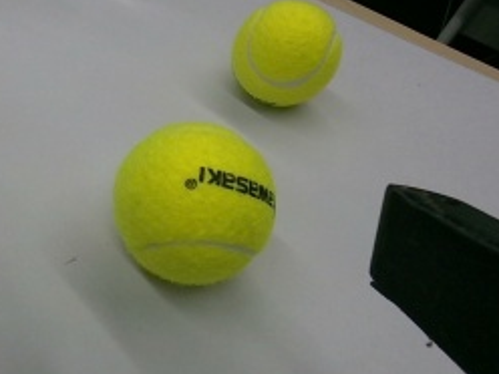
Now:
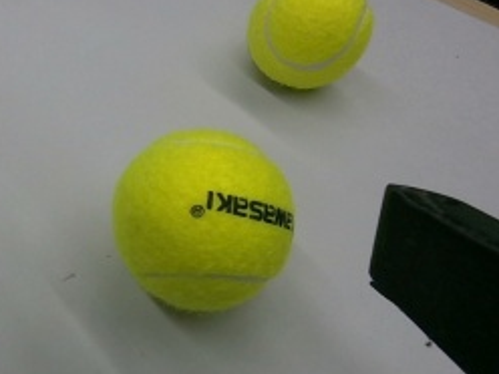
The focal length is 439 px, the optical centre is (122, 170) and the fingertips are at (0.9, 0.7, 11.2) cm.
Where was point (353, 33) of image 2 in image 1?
[324, 54]
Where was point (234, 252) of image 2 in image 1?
[223, 220]
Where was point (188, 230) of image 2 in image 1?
[183, 200]
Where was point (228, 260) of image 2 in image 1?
[218, 227]
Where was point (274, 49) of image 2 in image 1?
[256, 67]
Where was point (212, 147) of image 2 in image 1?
[203, 133]
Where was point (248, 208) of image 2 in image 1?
[235, 182]
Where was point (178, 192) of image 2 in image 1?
[173, 168]
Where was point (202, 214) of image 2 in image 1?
[195, 186]
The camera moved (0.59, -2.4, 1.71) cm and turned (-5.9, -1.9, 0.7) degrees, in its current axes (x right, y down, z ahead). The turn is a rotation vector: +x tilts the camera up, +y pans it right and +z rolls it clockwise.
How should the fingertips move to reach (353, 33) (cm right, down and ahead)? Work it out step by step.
Same point in image 1: (324, 54)
Lens distortion: small
Corrected for the turn = (324, 54) rotated by (5.9, 1.9, -0.7) degrees = (347, -1)
Disparity in y = -1 - 33 = -34 px
Pixels from centre = -1 - 170 = -171 px
Depth = (focal length * move down - pixels from centre * move ahead) / disparity = (439 * (-2.4) - (-171) * 1.71) / (-34) = (-1053.6 - (-292.41)) / (-34) = -761.19 / (-34) = 22.4 cm
Right of the camera = (x - centre x) * depth / focal length = (353 - 122) * 22.4 / 439 = 11.8 cm
Down from the camera = (y - centre y) * depth / focal length = (33 - 170) * 22.4 / 439 = -7.0 cm
Offset = (right, down, depth) - fingertips = (11.8, -7.0, 22.4) - (0.9, 0.7, 11.2) = (10.9, -7.7, 11.2) cm
Between the fingers? no
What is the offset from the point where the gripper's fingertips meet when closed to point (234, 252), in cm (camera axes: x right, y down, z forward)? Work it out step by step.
Same point in image 1: (223, 220)
Lens distortion: small
Corrected for the turn = (223, 220) rotated by (5.9, 1.9, -0.7) degrees = (238, 173)
Disparity in y = 173 - 252 = -79 px
Pixels from centre = 173 - 170 = 3 px
Depth = (focal length * move down - pixels from centre * move ahead) / disparity = (439 * (-2.4) - 3 * 1.71) / (-79) = (-1053.6 - 5.13) / (-79) = -1058.73 / (-79) = 13.4 cm
Right of the camera = (x - centre x) * depth / focal length = (234 - 122) * 13.4 / 439 = 3.4 cm
Down from the camera = (y - centre y) * depth / focal length = (252 - 170) * 13.4 / 439 = 2.5 cm
Offset = (right, down, depth) - fingertips = (3.4, 2.5, 13.4) - (0.9, 0.7, 11.2) = (2.5, 1.8, 2.2) cm
Between the fingers? no
